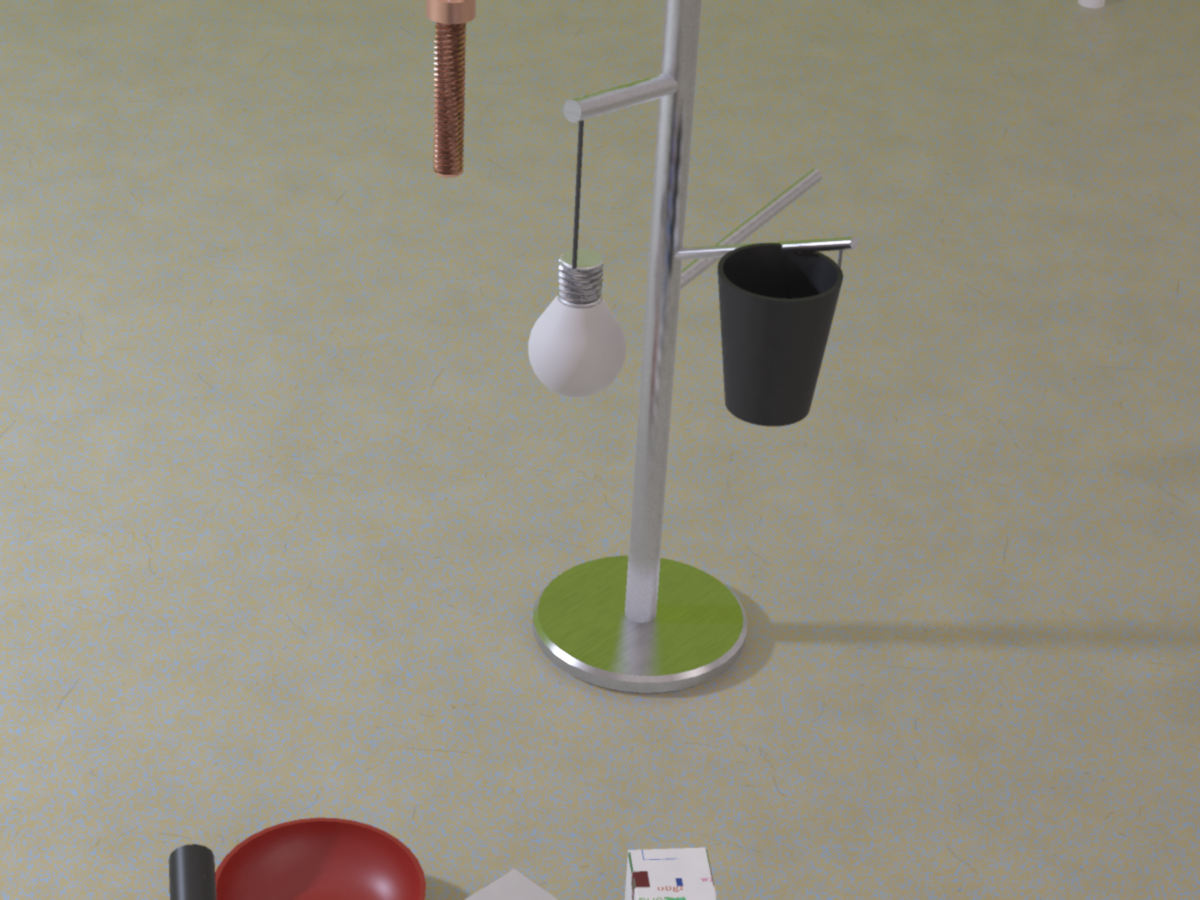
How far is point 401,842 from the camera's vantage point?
1.341 metres

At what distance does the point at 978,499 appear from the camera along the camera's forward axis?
5.680 ft

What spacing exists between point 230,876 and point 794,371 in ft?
1.373

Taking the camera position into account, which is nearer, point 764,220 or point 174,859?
point 174,859

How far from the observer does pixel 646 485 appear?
1.503 m

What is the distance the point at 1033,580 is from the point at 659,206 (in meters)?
0.426

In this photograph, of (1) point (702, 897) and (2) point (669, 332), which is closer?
(1) point (702, 897)

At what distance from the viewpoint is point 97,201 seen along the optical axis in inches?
81.52

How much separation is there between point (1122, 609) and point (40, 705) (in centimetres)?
71.4

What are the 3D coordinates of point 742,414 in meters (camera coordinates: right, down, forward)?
(0.081, -0.020, 1.360)

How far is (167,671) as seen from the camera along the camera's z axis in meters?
1.513

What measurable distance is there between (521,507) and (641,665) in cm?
21.5

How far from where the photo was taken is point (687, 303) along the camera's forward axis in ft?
6.444

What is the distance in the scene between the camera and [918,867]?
1.390 meters

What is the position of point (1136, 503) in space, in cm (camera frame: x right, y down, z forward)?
(38.8, 3.9, 173.7)

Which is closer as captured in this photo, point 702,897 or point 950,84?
point 702,897

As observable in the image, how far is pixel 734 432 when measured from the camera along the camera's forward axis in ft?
5.887
